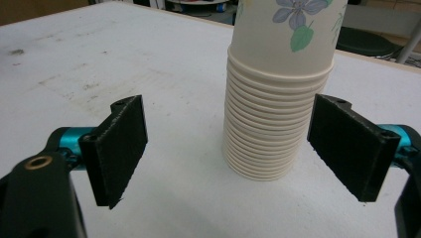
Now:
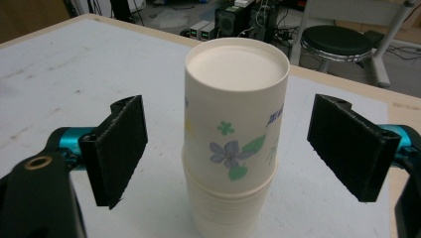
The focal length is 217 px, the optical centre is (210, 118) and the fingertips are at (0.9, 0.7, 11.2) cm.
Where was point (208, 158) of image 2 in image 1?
[270, 18]
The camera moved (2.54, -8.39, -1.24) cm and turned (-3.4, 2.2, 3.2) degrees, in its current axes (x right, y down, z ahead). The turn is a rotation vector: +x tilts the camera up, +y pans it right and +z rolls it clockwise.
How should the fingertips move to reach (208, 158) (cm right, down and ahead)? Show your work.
Same point in image 1: (270, 18)
Lens distortion: small
Corrected for the turn = (270, 18) rotated by (3.4, -2.2, -3.2) degrees = (257, 0)
Shift in y = 0 - 158 = -158 px
Pixels from centre = 0 - 118 = -118 px
Depth = (focal length * move down - pixels from centre * move ahead) / shift = (217 * (-8.39) - (-118) * (-1.24)) / (-158) = (-1820.63 - 146.32) / (-158) = -1966.95 / (-158) = 12.4 cm
Right of the camera = (x - centre x) * depth / focal length = (208 - 210) * 12.4 / 217 = -0.1 cm
Down from the camera = (y - centre y) * depth / focal length = (158 - 118) * 12.4 / 217 = 2.3 cm
Offset = (right, down, depth) - fingertips = (-0.1, 2.3, 12.4) - (0.9, 0.7, 11.2) = (-1.0, 1.6, 1.2) cm
Between the fingers? no
